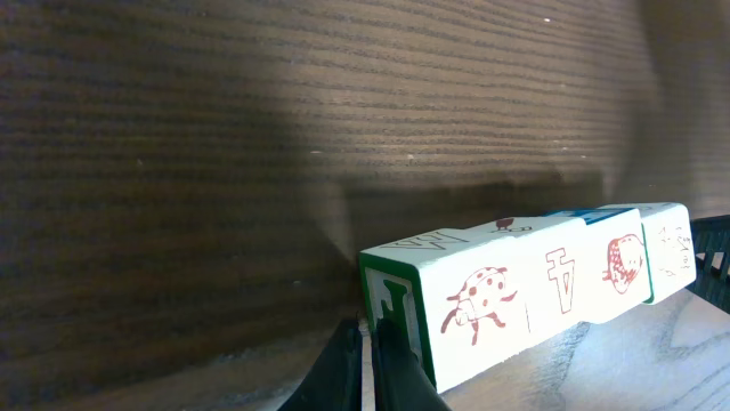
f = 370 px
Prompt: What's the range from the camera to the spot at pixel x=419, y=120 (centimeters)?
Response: 11.4 cm

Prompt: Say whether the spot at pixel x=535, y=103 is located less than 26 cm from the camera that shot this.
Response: yes

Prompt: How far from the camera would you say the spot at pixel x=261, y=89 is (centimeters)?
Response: 9.0 cm

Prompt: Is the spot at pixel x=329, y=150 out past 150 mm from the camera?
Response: no

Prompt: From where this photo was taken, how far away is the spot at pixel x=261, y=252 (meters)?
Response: 0.090 m

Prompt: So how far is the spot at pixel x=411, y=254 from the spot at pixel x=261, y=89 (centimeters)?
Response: 5.4 cm

